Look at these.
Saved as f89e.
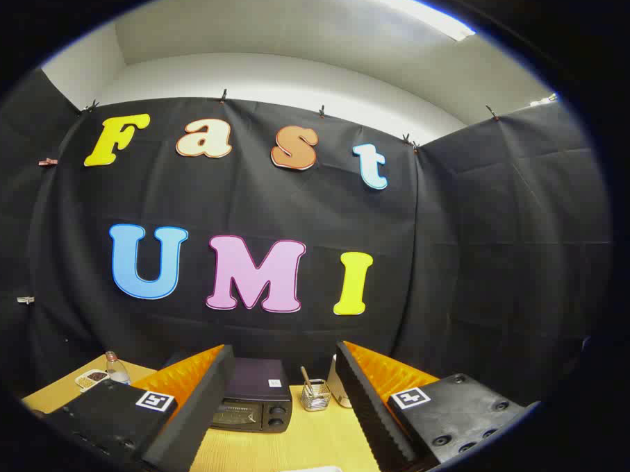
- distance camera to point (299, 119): 87.7 cm.
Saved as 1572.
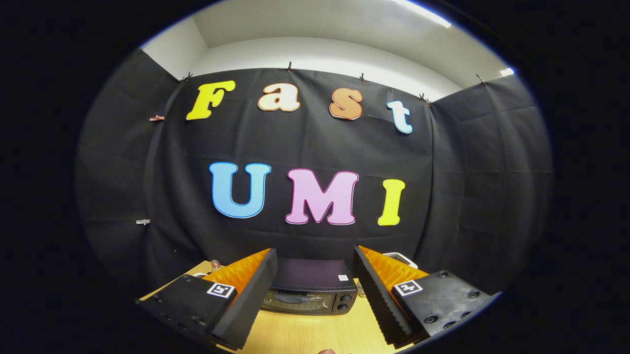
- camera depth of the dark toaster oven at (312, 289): 36.5 cm.
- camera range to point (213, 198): 73.0 cm.
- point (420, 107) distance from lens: 95.2 cm.
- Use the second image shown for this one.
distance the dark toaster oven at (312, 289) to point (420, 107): 143.6 cm.
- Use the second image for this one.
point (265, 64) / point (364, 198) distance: 121.0 cm.
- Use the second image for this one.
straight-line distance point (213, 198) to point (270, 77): 90.0 cm.
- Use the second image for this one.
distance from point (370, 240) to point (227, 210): 79.0 cm.
